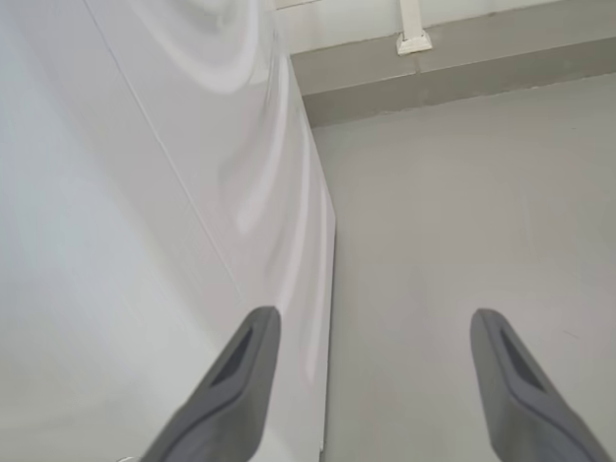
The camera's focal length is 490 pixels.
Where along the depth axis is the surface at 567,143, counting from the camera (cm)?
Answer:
75.1
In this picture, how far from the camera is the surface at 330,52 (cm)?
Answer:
101.4
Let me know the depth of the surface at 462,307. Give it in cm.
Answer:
55.7
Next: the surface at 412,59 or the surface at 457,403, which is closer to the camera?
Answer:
surface at 457,403
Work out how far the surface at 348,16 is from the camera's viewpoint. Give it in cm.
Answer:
95.4
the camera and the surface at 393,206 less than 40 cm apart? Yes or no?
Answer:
No
